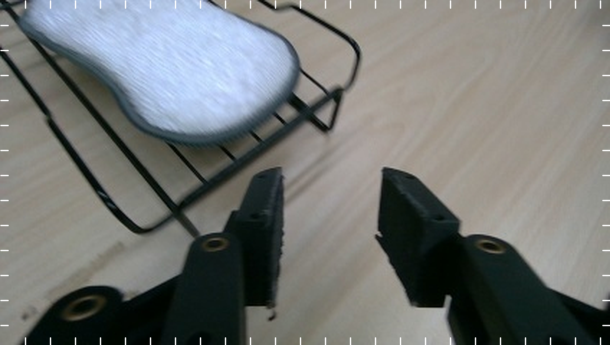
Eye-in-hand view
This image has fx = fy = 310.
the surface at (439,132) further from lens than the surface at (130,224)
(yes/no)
yes
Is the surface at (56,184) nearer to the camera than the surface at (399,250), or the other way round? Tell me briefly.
the surface at (399,250)
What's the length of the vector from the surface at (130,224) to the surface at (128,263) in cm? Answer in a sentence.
The distance is about 2.1 centimeters.
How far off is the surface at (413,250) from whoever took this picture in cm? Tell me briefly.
Estimated at 7.8 centimeters.
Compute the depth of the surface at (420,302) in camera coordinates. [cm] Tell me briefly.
About 7.8 centimeters from the camera.
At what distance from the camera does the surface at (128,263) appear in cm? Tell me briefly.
15.9 centimeters or so.
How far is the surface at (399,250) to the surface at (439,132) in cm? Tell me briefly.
~15.8 centimeters
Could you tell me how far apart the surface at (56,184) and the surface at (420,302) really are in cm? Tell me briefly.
About 19.8 centimeters, straight-line.
